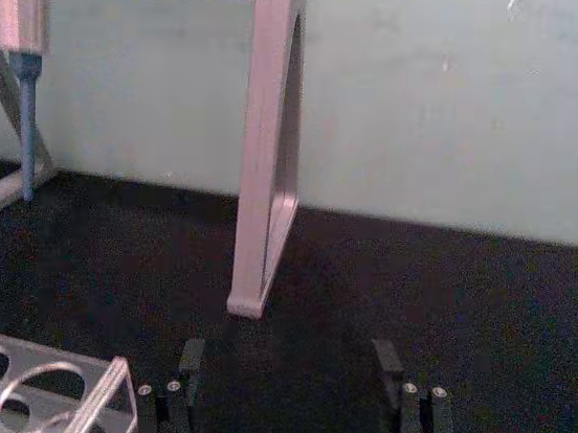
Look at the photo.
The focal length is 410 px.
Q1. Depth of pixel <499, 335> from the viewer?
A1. Roughly 0.298 m.

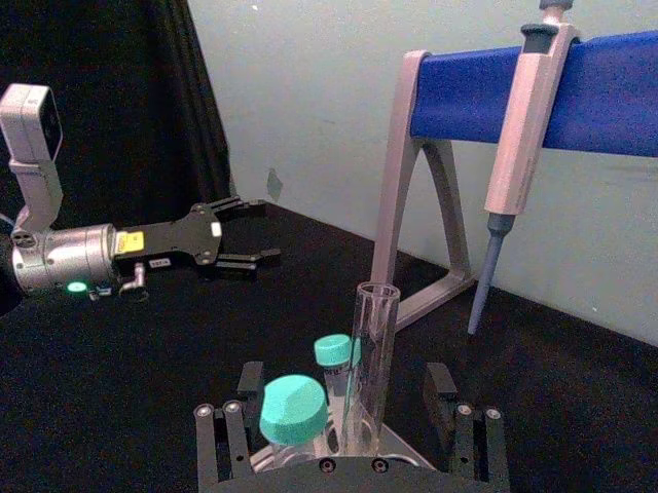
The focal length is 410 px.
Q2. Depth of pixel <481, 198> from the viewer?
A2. Roughly 0.477 m.

